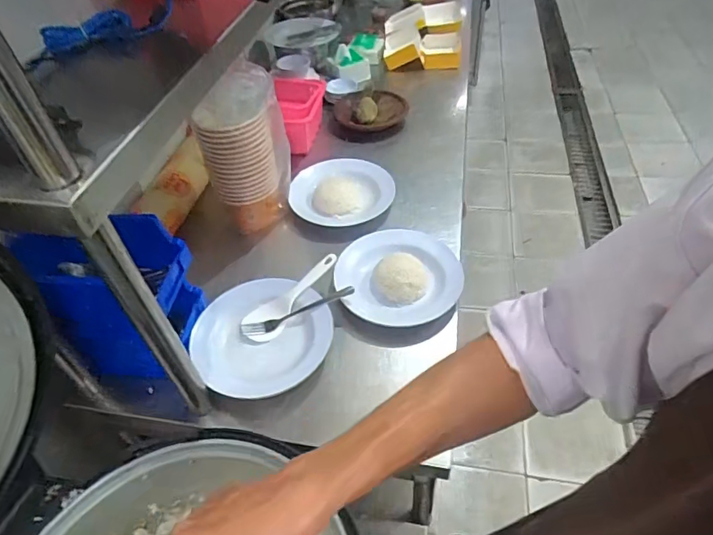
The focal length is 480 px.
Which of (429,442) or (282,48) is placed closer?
(429,442)

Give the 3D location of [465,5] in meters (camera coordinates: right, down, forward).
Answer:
(0.460, -1.105, 1.993)

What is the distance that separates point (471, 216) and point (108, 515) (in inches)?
73.51

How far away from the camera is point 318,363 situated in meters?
0.749

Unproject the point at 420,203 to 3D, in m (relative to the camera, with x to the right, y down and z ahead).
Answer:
(0.135, -0.135, 1.007)

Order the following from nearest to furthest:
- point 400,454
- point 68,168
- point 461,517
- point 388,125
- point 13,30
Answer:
point 400,454 < point 68,168 < point 13,30 < point 388,125 < point 461,517

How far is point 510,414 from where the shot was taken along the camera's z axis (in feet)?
1.379

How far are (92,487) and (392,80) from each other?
1.250 m

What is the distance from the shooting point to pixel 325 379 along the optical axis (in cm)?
73.6

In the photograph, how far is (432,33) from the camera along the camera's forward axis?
1.554 meters

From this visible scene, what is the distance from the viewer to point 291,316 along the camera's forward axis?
0.814m

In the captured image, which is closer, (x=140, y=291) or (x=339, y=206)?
(x=140, y=291)

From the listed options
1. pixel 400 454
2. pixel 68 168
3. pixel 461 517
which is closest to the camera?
pixel 400 454

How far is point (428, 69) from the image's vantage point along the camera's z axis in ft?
4.818

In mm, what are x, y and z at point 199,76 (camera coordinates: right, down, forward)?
(-233, -282, 698)

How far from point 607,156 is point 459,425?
100.90 inches

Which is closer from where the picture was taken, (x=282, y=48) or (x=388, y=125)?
(x=388, y=125)

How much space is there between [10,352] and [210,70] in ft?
1.459

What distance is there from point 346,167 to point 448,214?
10.09 inches

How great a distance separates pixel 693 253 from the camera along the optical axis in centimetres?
22.2

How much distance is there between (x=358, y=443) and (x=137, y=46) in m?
0.628

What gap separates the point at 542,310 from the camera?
1.346 ft

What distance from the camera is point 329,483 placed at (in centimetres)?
34.4
